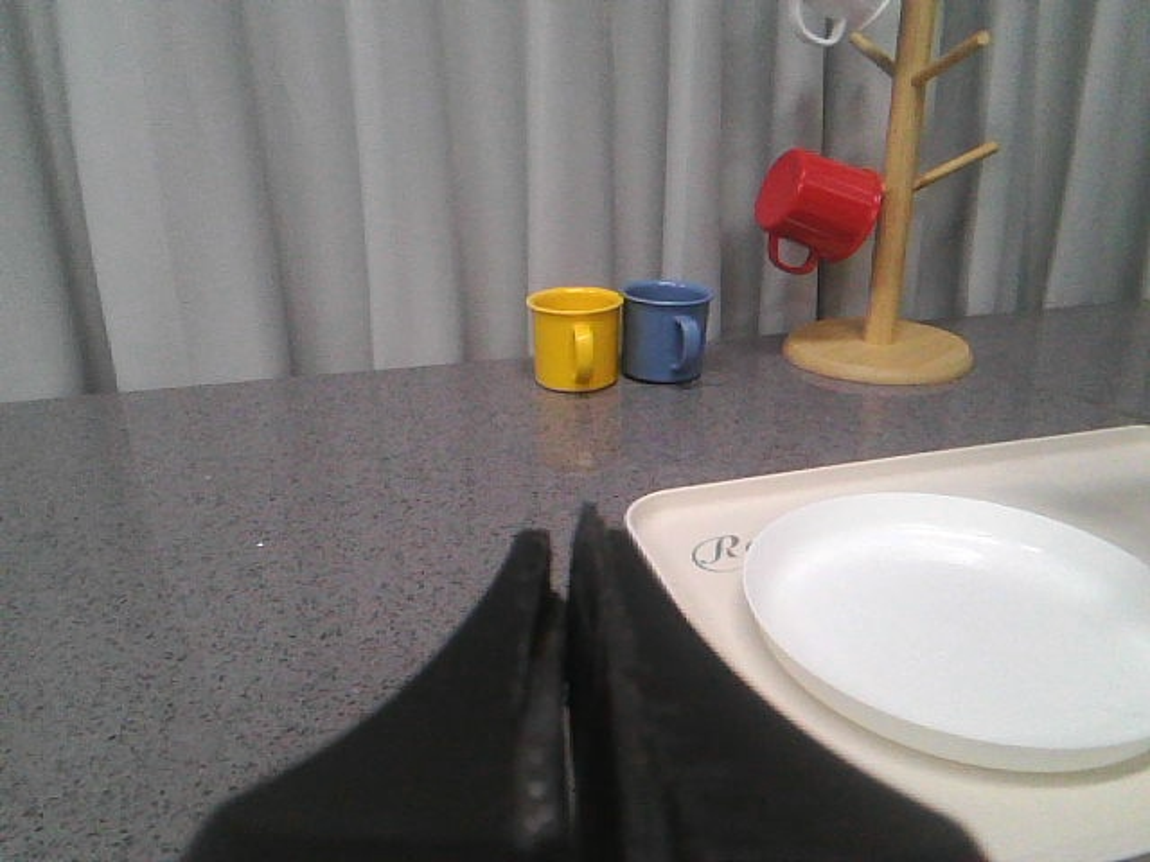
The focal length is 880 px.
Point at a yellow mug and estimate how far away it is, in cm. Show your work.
Pixel: (577, 327)
Opposite edges: (534, 338), (619, 338)
Span in pixels = 619 - 534 = 85 px
Actual span ~ 6.7 cm
Distance = focal length * actual span / span in pixels = 880 * 6.7 / 85 = 69.4 cm
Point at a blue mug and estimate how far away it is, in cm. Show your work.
Pixel: (665, 313)
Opposite edges: (624, 331), (705, 331)
Span in pixels = 705 - 624 = 81 px
Actual span ~ 6.7 cm
Distance = focal length * actual span / span in pixels = 880 * 6.7 / 81 = 72.8 cm
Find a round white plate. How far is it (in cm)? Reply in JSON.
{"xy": [976, 629], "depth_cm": 39.2}
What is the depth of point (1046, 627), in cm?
39.1
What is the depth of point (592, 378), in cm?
69.0
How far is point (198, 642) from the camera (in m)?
0.401
